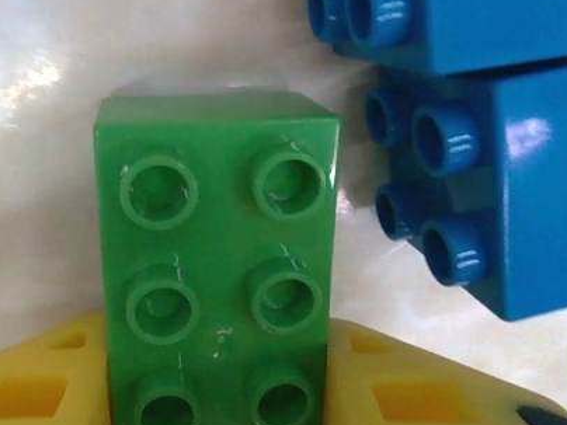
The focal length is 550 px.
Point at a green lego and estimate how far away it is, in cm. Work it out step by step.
Pixel: (218, 183)
Opposite edges: (104, 284), (329, 284)
Size in the image = 329 - 104 = 225 px
Real size ≈ 3.0 cm
Distance = focal length × real size / size in the image = 550 × 3.0 / 225 = 7.3 cm
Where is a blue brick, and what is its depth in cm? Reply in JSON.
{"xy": [529, 190], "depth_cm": 6.6}
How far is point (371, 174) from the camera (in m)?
0.096
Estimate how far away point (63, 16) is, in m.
0.083
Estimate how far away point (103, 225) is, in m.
0.071
